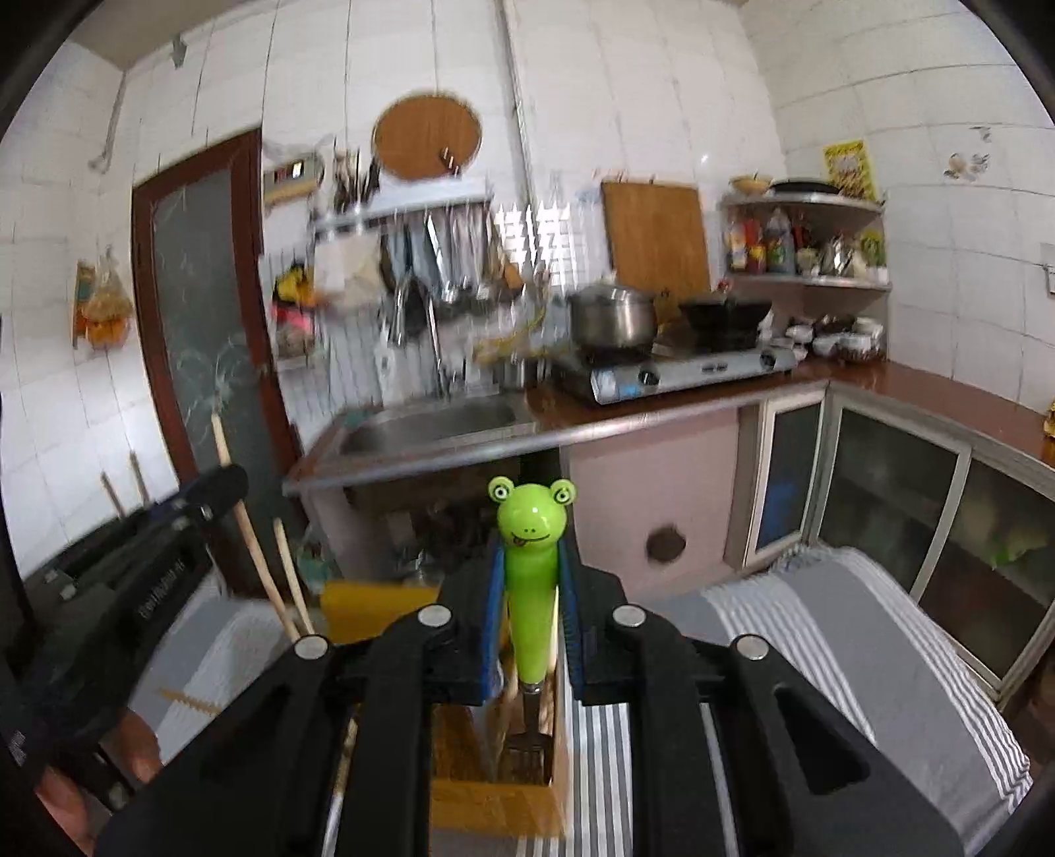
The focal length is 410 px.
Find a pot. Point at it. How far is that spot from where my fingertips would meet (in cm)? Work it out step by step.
Where the fingertips would meet: at (532, 545), depth ~ 12.9 cm
Pot: at (610, 316), depth ~ 100.9 cm
Ahead = object depth - fingertip depth = 100.9 - 12.9 = 88.0 cm
Right of the fingertips ~ 20.9 cm
Down from the fingertips ~ -33.8 cm
Total distance = sqrt(ahead**2 + right**2 + down**2) = sqrt(88.0**2 + 20.9**2 + (-33.8)**2) = 96.6 cm
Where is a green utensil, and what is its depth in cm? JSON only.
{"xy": [533, 519], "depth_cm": 11.0}
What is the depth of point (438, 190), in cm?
109.9
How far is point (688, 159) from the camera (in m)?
1.286
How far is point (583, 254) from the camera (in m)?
1.320
